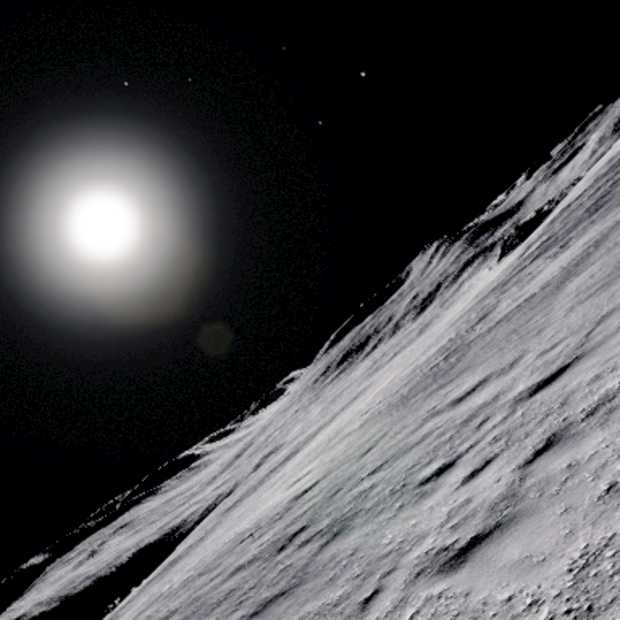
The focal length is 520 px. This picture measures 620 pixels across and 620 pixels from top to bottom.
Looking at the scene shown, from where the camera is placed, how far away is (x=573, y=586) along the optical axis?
379 centimetres

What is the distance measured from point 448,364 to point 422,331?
209 ft

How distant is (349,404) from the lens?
6093 cm

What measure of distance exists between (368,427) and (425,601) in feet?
39.2

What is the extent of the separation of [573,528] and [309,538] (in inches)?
251

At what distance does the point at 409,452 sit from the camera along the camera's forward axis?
1052 centimetres

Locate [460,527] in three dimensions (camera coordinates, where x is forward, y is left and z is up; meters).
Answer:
(5.97, -1.72, -2.55)

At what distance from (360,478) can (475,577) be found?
6.64 meters

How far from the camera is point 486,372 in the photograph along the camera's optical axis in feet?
40.4

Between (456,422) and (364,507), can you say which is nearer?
(364,507)

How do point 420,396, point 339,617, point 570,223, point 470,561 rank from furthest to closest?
1. point 570,223
2. point 420,396
3. point 339,617
4. point 470,561

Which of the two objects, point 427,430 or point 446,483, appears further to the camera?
point 427,430

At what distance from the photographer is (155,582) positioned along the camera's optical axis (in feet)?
155

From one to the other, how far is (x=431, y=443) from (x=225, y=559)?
283 inches

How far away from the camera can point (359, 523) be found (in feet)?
28.2

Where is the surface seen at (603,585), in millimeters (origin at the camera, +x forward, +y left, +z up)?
(3623, -1996, -1918)

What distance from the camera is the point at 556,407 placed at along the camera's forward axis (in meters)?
7.31

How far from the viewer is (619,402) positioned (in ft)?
20.0

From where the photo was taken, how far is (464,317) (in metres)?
26.2

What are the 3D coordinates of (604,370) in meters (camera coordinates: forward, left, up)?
(7.30, -3.83, -0.87)

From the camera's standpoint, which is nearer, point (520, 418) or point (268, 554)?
point (520, 418)

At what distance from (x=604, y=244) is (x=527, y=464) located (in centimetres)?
1209

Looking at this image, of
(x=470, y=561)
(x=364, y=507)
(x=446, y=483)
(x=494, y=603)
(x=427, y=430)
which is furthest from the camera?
(x=427, y=430)
